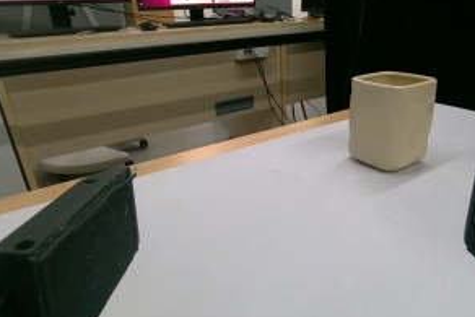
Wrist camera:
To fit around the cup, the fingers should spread 9.7 cm.
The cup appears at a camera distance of 39.5 cm.
